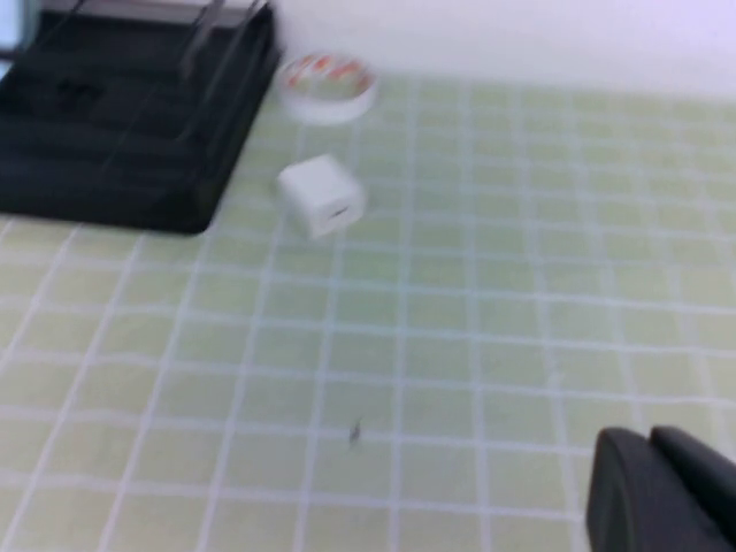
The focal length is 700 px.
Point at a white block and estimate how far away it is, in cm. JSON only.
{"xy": [323, 194], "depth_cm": 52.8}
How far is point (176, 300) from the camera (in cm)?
47.8
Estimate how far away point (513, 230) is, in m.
0.561
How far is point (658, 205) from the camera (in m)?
0.598
